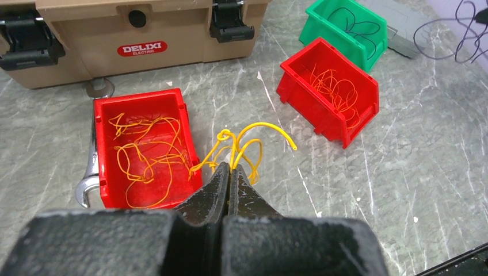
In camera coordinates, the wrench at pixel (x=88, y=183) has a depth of 0.361 m.
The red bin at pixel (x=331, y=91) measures 0.131 m across.
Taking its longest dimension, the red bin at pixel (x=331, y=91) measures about 0.186 m.
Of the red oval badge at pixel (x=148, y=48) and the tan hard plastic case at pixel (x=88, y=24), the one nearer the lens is the tan hard plastic case.
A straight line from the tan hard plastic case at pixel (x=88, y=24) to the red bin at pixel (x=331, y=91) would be 0.422 m long.
